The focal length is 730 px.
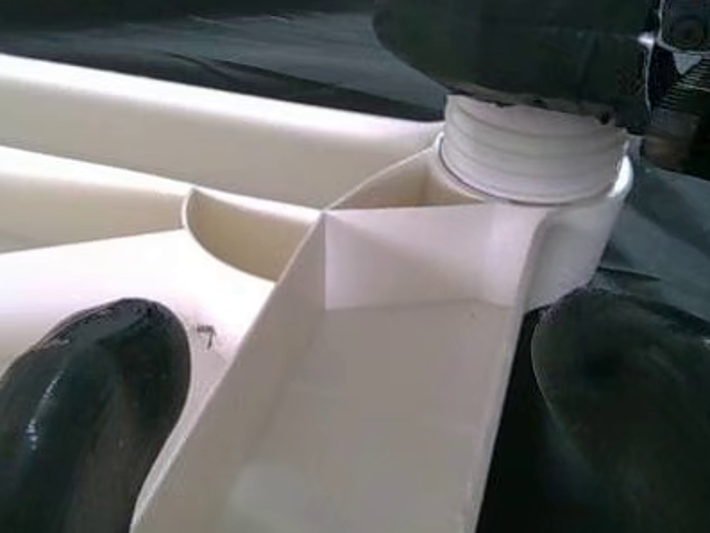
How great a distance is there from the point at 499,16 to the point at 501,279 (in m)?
0.072

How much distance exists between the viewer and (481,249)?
19.7cm

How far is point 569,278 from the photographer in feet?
0.671

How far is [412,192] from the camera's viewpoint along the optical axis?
0.202 m

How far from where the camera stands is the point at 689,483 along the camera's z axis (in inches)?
2.77

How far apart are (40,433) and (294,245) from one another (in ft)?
0.422

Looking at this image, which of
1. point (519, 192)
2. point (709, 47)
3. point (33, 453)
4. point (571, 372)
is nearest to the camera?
point (33, 453)

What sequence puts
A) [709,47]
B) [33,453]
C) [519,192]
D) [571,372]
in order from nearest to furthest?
[33,453]
[571,372]
[709,47]
[519,192]

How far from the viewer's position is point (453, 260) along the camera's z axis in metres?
0.198

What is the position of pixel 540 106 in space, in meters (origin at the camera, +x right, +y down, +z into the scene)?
(0.040, -0.034, 0.161)

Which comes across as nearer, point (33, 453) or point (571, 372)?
point (33, 453)

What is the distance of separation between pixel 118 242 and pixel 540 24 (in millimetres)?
103

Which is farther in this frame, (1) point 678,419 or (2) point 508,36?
(2) point 508,36

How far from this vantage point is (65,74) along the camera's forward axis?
22.7 cm

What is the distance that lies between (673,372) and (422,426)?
100 mm

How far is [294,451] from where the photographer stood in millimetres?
163

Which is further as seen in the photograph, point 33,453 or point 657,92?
point 657,92

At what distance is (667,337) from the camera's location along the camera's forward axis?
3.06 inches

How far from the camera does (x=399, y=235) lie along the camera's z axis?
7.57 inches

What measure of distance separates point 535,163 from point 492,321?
0.143 feet

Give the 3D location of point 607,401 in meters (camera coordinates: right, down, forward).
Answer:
(0.029, 0.016, 0.086)

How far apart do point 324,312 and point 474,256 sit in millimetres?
43

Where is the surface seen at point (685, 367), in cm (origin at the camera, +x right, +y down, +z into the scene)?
(3.3, 1.0, 7.3)
